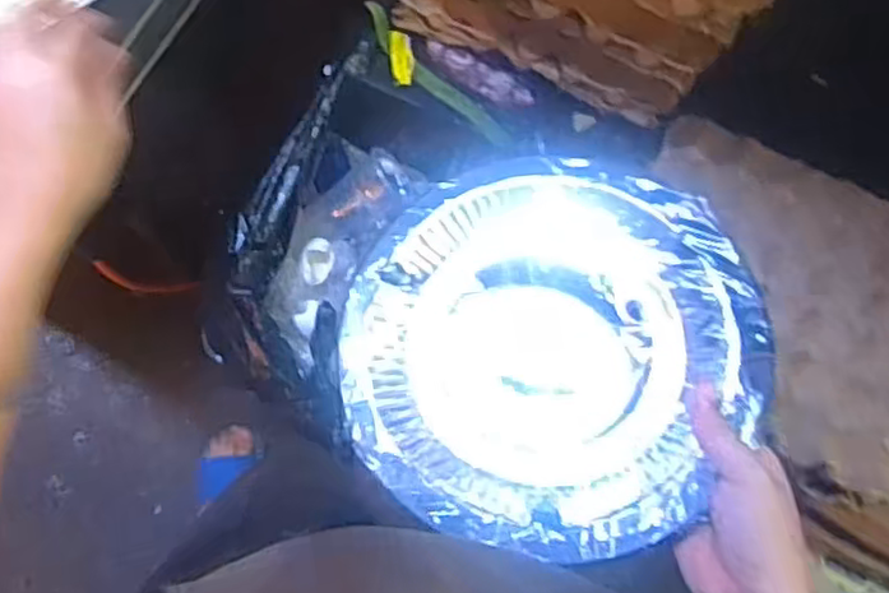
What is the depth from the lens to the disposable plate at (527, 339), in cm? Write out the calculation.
Edge pixels: (336, 361), (773, 361)
True size parallel to the image plane ≈ 27.7 cm
Size in the image = 773 − 336 = 437 px
Focal length ≈ 800 px
Distance = focal length × true size ÷ size in the image = 800 × 27.7 ÷ 437 = 50.7 cm
